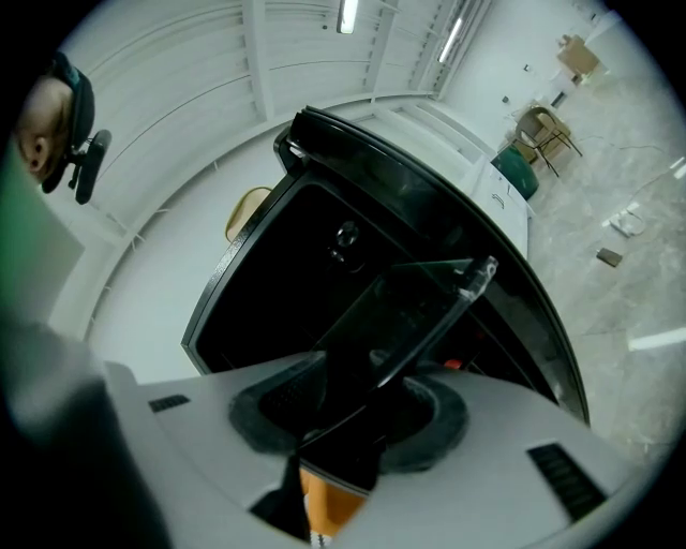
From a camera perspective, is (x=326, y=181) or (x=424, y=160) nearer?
(x=326, y=181)

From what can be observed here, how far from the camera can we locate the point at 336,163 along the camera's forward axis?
13.2 cm

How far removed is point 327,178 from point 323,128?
0.056m

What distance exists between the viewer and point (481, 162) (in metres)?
1.042

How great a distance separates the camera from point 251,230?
0.569ft

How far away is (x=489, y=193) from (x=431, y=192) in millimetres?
1277

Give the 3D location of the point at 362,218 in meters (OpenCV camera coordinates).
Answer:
(0.015, -0.058, 0.163)

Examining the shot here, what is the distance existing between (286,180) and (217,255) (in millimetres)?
1130

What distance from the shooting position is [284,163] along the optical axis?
0.530ft

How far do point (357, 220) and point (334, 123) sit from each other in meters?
0.100

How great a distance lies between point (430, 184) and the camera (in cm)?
9.9

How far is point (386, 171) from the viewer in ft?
0.366

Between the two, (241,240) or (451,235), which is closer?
(451,235)

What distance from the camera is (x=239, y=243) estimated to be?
0.175 meters

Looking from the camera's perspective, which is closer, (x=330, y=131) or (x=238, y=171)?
(x=330, y=131)

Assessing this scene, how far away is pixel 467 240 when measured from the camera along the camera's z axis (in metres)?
0.119

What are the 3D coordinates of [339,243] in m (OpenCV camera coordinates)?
(-0.012, -0.039, 0.204)

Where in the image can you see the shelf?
(423,306)
